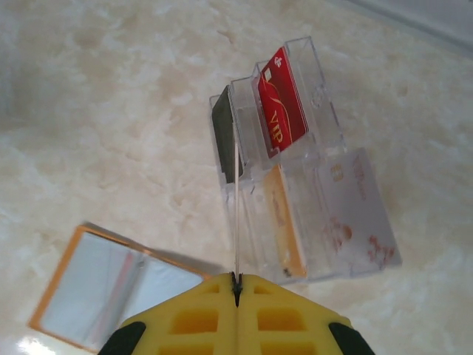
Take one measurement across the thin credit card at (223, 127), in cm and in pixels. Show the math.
Actual size ≈ 9.4 cm
Edge pixels: (219, 96), (230, 183)
Apparent size = sqrt((230 - 219)^2 + (183 - 96)^2) = 88 px
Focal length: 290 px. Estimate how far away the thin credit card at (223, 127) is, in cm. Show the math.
Distance = focal length * actual size / apparent size = 290 * 9.4 / 88 = 31.0 cm
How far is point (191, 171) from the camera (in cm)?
32.1
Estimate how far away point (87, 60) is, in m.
0.362
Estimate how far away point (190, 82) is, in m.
0.352
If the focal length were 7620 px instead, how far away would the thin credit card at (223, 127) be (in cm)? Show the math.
Distance = focal length * actual size / apparent size = 7620 * 9.4 / 88 = 814.0 cm
